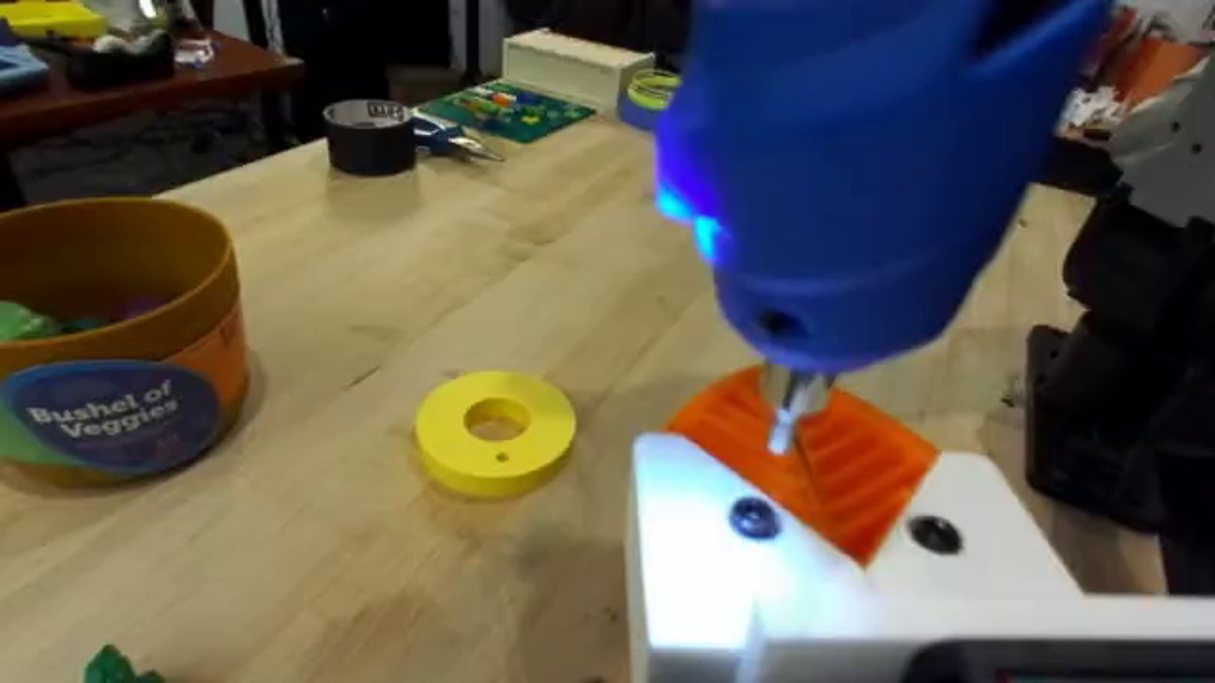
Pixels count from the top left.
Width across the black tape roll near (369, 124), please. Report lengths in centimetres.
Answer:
Something like 8.0 centimetres.
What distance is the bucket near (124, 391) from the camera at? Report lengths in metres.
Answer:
Its depth is about 0.308 metres.
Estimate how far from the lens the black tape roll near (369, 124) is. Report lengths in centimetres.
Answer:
I'd say 68.0 centimetres.
